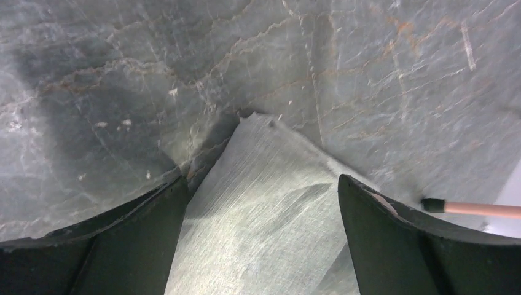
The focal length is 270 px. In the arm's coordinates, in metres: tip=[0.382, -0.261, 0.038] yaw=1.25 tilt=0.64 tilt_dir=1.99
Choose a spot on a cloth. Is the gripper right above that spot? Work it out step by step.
Cloth: pixel (261, 244)
Going straight down, the gripper lands at: (245, 165)
Error right in the picture ≈ 0.012 m
Error up in the picture ≈ -0.076 m
Picture right, in the arm's axes = (cos(yaw), sin(yaw)) = (cos(1.25), sin(1.25)) = (0.315, 0.949)
Picture up, in the arm's axes = (-sin(yaw), cos(yaw)) = (-0.949, 0.315)
Move = error right * picture right + error up * picture up = 0.012 * (0.315, 0.949) + (-0.076) * (-0.949, 0.315) = (0.076, -0.013) m
Goal = tip + move = (0.382, -0.261) + (0.076, -0.013) = (0.458, -0.274) m
Length of the move = sqrt(0.076^2 + (-0.013)^2) = 0.077 m
Lined up (within 0.02 m)? 0.077 >= 0.02, so no
